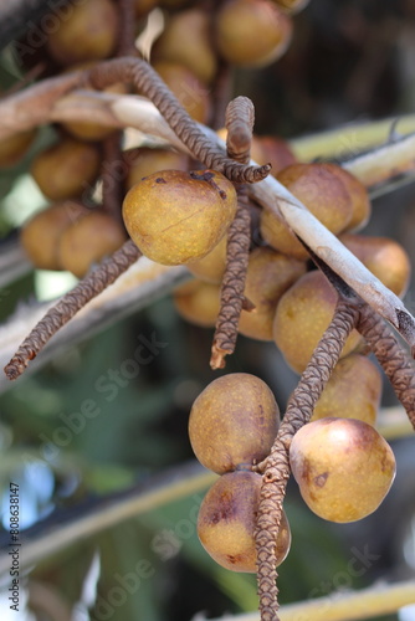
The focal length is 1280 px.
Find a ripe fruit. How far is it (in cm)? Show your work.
Pixel: (179, 214)
Edges: (127, 230), (235, 198)
Apparent span = sqrt((235 - 127)**2 + (230 - 198)**2) = 113 px
True span ~ 4.4 cm
Distance = focal length * true span / apparent span = 1280 * 4.4 / 113 = 49.8 cm
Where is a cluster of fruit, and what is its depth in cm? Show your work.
Pixel: (234, 455)
Edges: (234, 375), (236, 569)
Apparent span = sqrt((236 - 234)**2 + (569 - 375)**2) = 194 px
True span ~ 7.8 cm
Distance = focal length * true span / apparent span = 1280 * 7.8 / 194 = 51.5 cm
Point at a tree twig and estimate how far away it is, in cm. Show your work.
Pixel: (71, 306)
Edges: (5, 371), (134, 245)
Apparent span = sqrt((134 - 5)**2 + (371 - 245)**2) = 180 px
True span ~ 7.4 cm
Distance = focal length * true span / apparent span = 1280 * 7.4 / 180 = 52.6 cm
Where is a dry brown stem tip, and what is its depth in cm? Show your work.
Pixel: (173, 116)
Edges: (107, 61), (255, 181)
Apparent span = sqrt((255 - 107)**2 + (181 - 61)**2) = 191 px
True span ~ 8.5 cm
Distance = focal length * true span / apparent span = 1280 * 8.5 / 191 = 57.0 cm
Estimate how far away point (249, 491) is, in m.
0.500
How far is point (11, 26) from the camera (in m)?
0.715
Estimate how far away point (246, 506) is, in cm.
49.6
